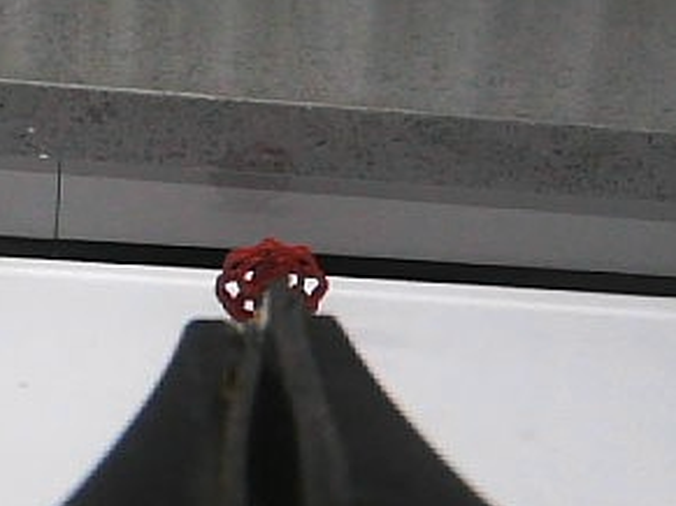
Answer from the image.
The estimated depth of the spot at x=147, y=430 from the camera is 97 mm.
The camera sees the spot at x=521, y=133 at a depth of 568 mm.
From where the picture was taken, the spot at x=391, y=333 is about 564 mm away.
